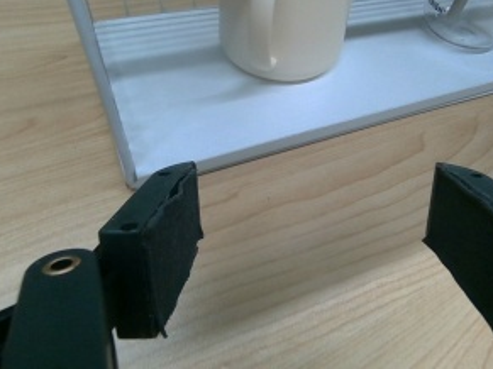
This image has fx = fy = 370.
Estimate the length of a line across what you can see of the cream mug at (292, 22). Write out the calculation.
Real size ≈ 7.8 cm
Endpoints: (221, 22), (346, 22)
Apparent size = 346 − 221 = 125 px
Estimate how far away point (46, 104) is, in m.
0.228
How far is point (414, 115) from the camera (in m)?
0.263
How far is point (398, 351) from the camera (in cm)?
15.9
